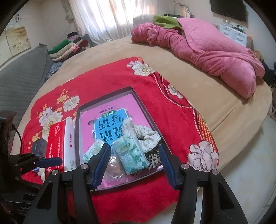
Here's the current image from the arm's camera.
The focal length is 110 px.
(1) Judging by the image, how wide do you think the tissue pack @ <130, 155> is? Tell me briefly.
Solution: Somewhere near 48 mm.
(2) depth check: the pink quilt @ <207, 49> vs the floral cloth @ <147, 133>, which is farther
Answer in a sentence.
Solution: I'd go with the pink quilt.
